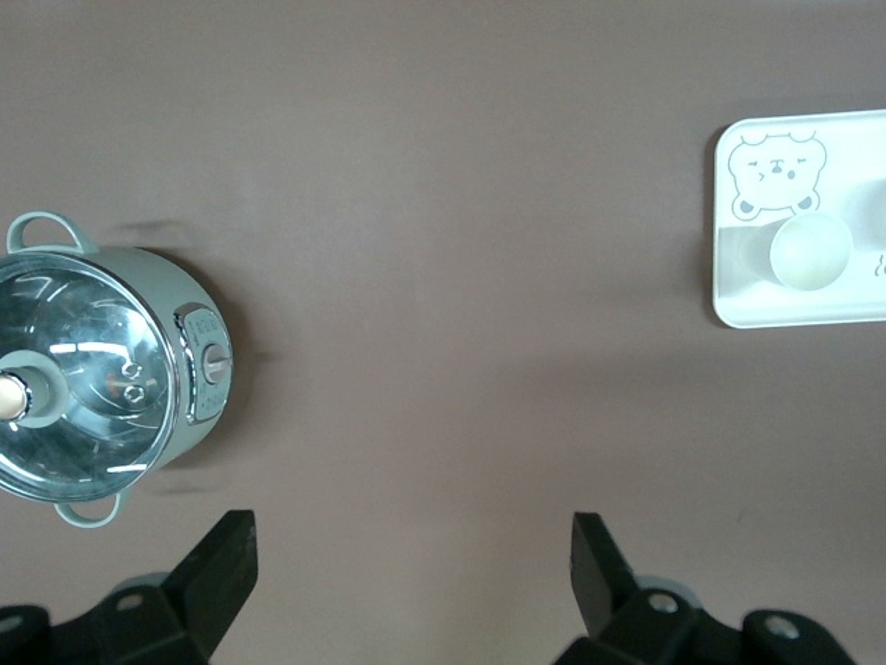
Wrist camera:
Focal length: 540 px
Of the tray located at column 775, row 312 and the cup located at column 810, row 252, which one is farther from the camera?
The tray is the more distant one.
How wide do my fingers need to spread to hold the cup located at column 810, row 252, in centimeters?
Around 7.5 cm across.
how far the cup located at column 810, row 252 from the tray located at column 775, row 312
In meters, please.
About 0.105 m.
